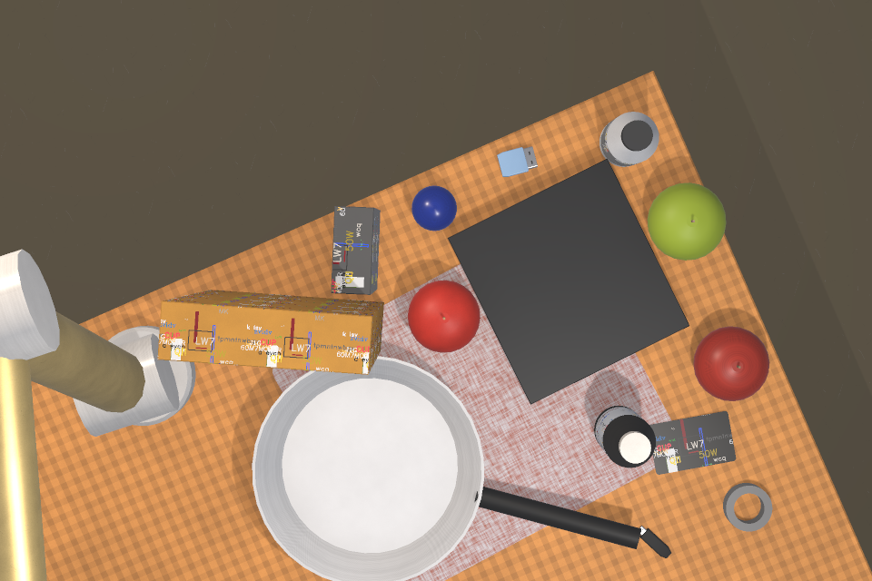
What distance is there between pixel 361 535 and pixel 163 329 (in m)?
0.415

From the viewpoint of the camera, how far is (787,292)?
2655 millimetres

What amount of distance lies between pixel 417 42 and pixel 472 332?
3.489ft

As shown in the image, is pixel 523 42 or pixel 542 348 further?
pixel 523 42

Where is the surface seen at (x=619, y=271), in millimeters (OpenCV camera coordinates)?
(191, -19, 1703)

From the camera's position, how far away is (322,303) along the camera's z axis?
159.3 centimetres

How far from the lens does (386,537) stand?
1.733 metres

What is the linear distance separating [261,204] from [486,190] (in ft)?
3.231

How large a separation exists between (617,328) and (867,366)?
1086 millimetres

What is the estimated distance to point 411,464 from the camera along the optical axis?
5.678ft

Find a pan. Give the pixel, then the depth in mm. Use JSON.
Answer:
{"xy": [383, 476], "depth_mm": 1731}

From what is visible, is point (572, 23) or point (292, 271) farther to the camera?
point (572, 23)

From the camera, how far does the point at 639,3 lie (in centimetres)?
264.0

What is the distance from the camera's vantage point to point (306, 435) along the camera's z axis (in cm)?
173.0

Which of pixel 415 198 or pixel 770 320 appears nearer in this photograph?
pixel 415 198

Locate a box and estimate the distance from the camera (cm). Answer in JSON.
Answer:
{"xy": [355, 250], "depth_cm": 155.8}

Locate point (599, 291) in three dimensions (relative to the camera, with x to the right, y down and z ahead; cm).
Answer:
(17.1, 0.1, 170.3)

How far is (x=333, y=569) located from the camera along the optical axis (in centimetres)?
170.4

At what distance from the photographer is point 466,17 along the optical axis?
8.666 feet
